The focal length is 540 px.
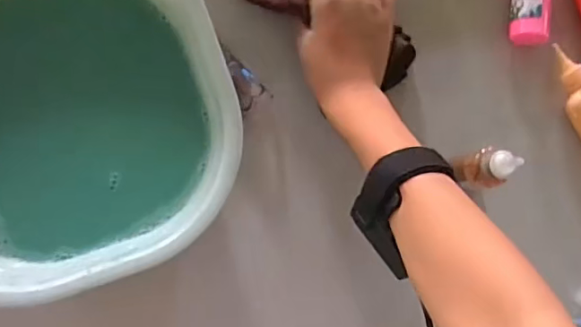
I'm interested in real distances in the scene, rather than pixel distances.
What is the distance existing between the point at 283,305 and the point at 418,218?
19.5 cm

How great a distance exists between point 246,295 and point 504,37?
12.50 inches

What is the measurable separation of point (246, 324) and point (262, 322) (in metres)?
0.014

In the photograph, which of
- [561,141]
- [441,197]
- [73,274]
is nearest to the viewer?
[441,197]

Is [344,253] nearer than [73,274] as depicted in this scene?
No

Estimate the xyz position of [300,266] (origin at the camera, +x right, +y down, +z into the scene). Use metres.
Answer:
(0.011, 0.090, 0.470)

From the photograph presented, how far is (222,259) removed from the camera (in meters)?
0.469

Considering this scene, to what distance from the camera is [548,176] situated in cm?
44.9

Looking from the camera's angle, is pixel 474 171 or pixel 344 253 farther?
pixel 344 253

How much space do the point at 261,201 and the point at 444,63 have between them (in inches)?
7.96

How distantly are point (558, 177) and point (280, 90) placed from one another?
25.0 centimetres

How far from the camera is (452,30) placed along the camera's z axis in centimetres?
47.4

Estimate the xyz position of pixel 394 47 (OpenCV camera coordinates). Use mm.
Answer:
(85, -93, 435)

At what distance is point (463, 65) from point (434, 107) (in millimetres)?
44

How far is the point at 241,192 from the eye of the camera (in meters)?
0.465

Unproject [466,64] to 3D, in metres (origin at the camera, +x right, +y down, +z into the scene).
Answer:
(0.157, -0.088, 0.472)

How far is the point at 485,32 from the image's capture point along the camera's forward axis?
0.467 metres

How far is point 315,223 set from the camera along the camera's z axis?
46.4 cm

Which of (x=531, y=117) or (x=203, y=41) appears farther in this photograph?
(x=531, y=117)

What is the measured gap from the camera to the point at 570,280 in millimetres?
448

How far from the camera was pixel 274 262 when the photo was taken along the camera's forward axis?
1.545 feet

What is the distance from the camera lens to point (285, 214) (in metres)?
0.466

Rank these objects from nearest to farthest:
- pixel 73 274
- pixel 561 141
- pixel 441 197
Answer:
pixel 441 197 → pixel 73 274 → pixel 561 141
